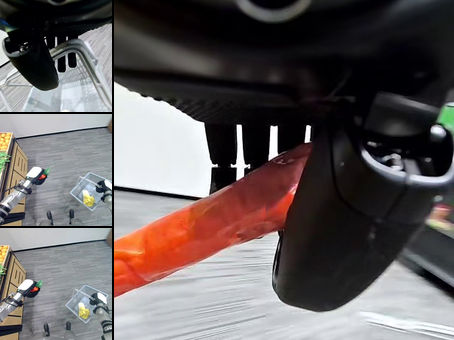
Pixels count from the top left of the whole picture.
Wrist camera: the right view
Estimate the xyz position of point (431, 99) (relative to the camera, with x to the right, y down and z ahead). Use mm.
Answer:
(34, -16, 54)

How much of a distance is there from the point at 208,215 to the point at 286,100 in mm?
63

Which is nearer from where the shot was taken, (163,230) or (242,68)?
(242,68)

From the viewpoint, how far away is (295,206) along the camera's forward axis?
0.249 ft

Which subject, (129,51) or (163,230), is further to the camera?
(163,230)

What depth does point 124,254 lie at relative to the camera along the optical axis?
96mm

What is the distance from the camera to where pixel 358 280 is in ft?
0.242

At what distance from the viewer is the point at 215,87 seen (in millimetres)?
59

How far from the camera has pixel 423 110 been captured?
0.172 ft

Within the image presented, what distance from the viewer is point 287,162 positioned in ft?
0.336

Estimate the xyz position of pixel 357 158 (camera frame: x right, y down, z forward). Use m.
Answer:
(0.017, -0.003, 0.053)

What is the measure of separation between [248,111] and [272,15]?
1.16 inches

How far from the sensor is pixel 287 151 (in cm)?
10.6

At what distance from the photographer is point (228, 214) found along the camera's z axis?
9.7 centimetres

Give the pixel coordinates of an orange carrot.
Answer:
[184, 235]

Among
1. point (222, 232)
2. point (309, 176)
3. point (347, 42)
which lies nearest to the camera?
point (347, 42)

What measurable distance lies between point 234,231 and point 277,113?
0.055m
